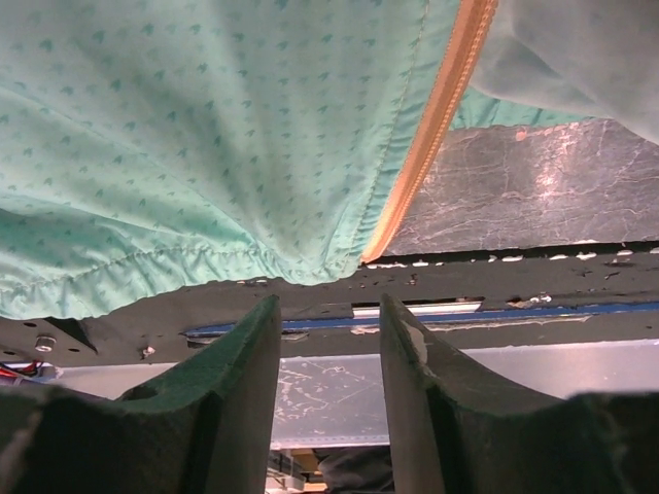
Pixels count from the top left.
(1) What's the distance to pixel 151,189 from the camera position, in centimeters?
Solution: ~14.0 cm
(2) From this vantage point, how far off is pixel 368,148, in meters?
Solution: ~0.127 m
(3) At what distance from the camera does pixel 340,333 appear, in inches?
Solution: ~10.5 in
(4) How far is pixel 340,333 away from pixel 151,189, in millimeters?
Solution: ~157 mm
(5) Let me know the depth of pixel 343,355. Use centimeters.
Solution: ~30.2 cm
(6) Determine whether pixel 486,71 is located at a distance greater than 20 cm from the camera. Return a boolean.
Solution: False
